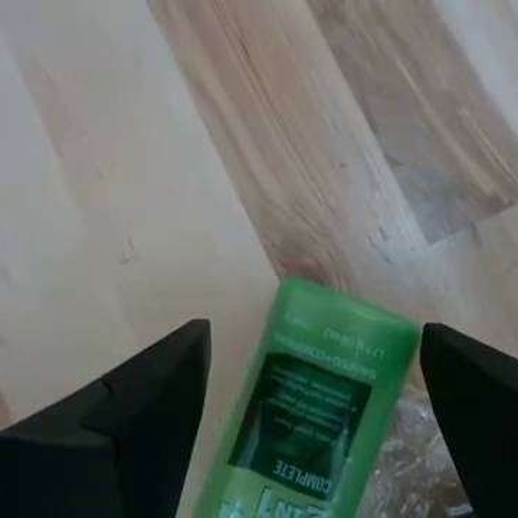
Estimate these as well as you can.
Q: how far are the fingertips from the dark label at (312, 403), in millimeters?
14 mm
